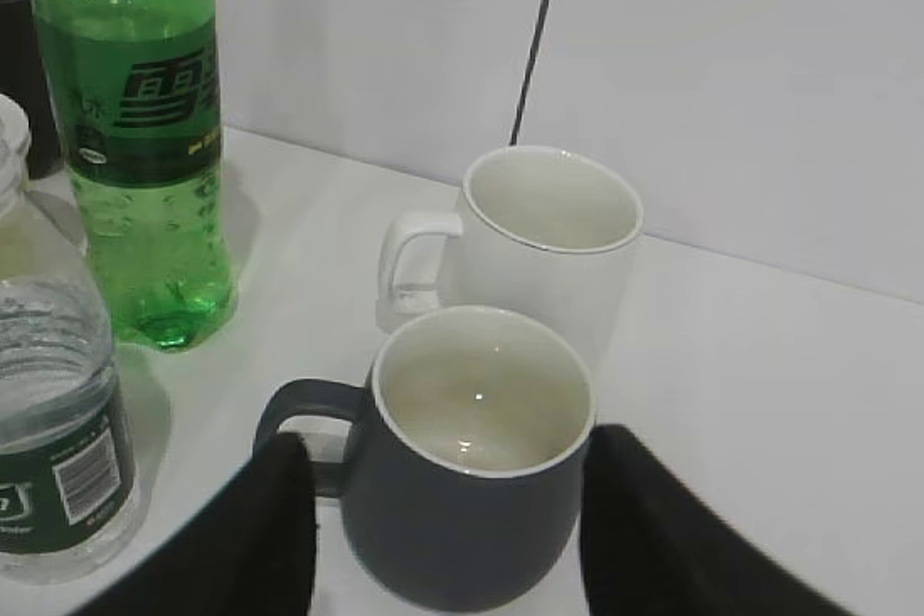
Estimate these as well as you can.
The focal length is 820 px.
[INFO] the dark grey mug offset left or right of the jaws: 0.2 centimeters to the right
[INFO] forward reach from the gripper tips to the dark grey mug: 10.1 centimeters
